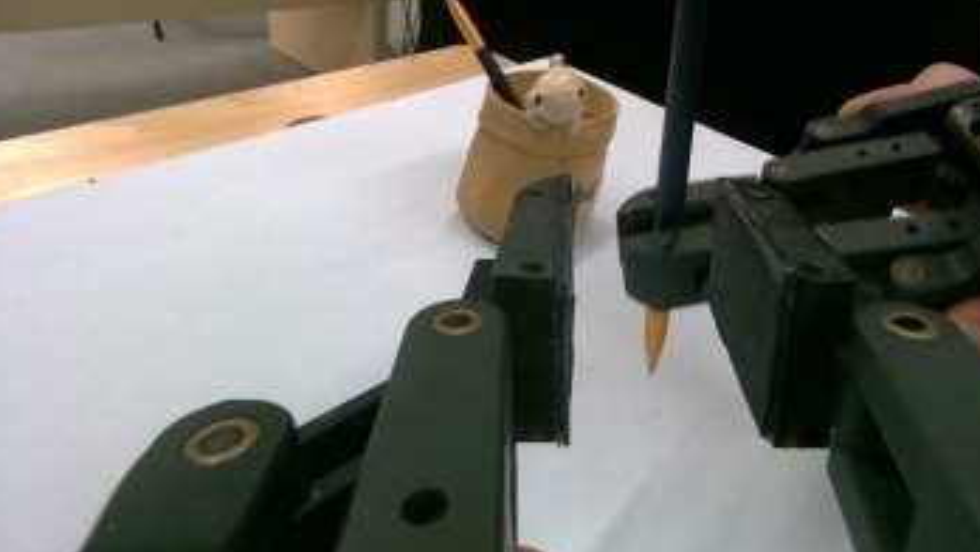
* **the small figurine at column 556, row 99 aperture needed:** 2.7 centimetres
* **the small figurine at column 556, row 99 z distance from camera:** 28.7 centimetres
